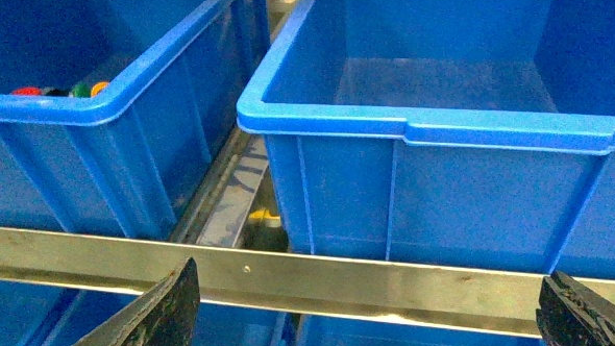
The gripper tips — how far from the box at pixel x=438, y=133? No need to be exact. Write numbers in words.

one hundred seventy-one millimetres

